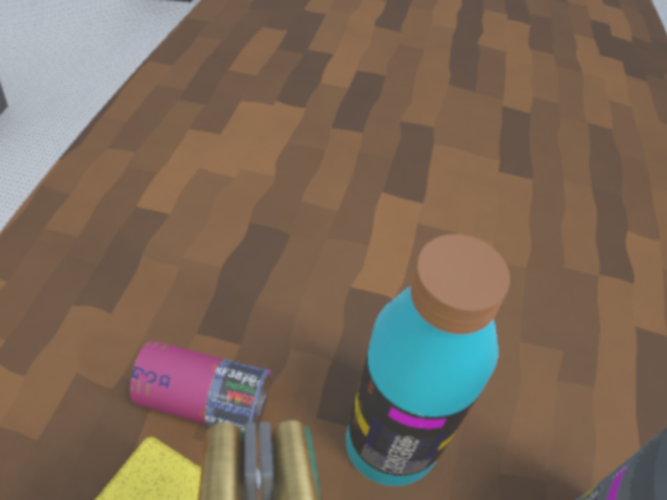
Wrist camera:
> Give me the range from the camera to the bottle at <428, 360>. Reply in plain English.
Its depth is about 195 mm.
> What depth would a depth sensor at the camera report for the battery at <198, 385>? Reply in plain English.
About 265 mm.
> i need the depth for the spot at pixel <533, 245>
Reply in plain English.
About 380 mm.
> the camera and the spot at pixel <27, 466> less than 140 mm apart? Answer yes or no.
No
